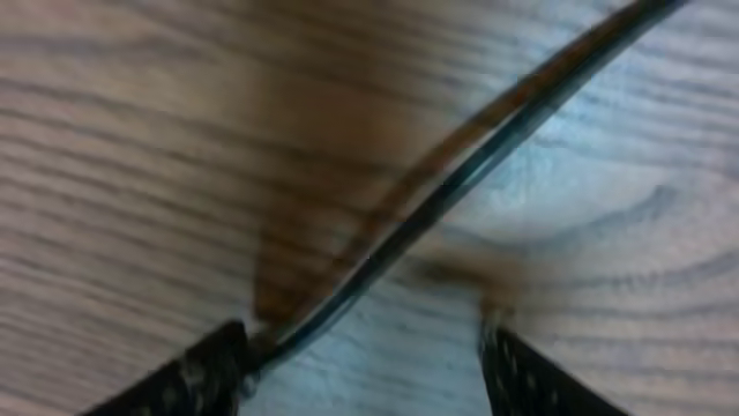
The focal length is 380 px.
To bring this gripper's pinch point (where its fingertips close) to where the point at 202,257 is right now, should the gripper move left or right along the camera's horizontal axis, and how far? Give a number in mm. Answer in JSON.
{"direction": "left", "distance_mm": 45}

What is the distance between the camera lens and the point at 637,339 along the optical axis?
9.4 cm

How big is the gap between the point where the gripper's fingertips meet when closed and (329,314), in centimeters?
1.3

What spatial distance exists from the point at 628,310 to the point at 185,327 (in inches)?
4.69

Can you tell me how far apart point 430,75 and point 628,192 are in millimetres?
52

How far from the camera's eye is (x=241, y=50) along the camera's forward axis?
0.086 meters

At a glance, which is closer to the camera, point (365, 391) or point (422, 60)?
point (422, 60)

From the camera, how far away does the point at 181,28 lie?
8.6 centimetres

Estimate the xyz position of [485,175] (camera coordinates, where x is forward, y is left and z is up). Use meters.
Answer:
(0.087, -0.027, 0.008)

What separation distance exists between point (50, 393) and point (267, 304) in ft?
0.279

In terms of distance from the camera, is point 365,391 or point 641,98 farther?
point 365,391

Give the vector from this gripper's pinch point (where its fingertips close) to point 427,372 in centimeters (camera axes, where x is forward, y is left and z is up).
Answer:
(0.8, -1.7, -1.1)

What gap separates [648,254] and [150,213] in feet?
0.411

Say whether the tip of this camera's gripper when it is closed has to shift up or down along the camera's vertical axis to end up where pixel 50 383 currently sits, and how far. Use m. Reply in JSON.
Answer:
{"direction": "down", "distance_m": 0.022}

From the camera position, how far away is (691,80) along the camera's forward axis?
0.077m

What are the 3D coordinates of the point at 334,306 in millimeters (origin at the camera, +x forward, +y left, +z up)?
(101, 10, -26)

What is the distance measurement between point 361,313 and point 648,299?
0.071m

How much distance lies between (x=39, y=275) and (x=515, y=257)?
5.28 inches

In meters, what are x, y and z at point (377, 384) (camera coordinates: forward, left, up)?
(0.106, -0.002, -0.049)

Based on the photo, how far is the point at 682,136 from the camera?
8.0 cm

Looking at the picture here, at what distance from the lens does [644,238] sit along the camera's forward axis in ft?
0.285

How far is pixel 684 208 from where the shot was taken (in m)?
0.084

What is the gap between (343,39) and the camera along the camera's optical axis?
83 mm

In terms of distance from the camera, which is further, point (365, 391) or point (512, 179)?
point (365, 391)

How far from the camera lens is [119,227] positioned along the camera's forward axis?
0.334ft
